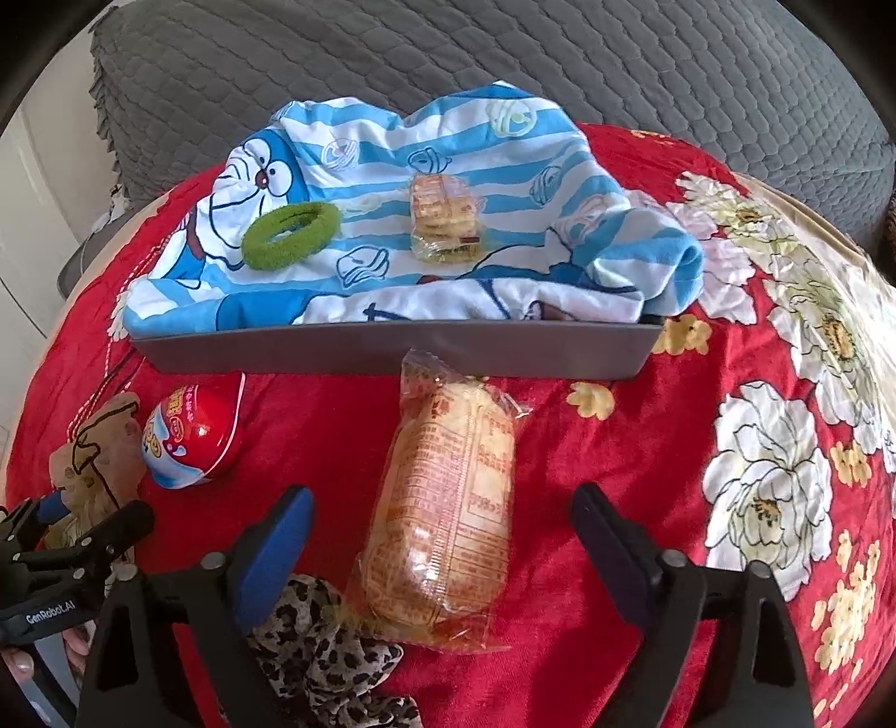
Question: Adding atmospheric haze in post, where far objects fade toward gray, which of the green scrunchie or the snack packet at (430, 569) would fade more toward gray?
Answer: the green scrunchie

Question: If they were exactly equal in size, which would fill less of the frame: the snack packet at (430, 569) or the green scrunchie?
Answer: the green scrunchie

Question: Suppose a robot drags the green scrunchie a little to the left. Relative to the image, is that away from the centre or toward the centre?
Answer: away from the centre

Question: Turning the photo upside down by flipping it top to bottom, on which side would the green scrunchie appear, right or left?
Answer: left

